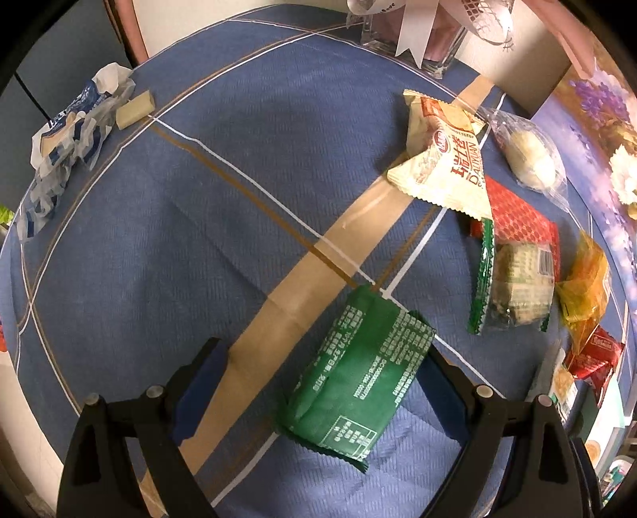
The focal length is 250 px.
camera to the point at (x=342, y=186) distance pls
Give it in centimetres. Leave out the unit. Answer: 13.8
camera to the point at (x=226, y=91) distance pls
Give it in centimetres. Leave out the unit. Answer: 15.8
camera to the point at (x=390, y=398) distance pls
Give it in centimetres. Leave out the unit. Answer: 8.9
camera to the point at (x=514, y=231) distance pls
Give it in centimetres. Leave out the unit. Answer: 12.9
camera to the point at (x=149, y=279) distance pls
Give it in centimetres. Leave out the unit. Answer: 11.8
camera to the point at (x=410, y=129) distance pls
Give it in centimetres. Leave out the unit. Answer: 13.3
